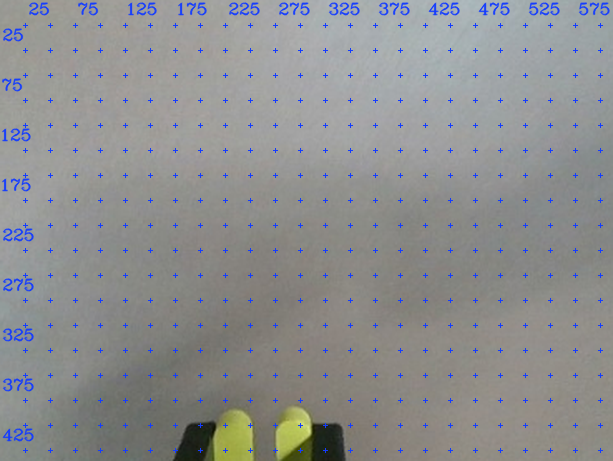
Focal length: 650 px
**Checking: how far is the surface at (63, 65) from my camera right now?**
22.4 centimeters.

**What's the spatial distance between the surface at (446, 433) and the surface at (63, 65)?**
19.4 centimeters.

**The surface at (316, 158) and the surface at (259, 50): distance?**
4.2 centimeters.

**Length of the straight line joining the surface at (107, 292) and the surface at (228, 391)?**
5.8 centimeters.

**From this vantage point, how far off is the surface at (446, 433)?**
24.4 centimeters.

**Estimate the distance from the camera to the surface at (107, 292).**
23.7 centimeters.

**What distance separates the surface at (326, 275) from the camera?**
23.5 centimeters.

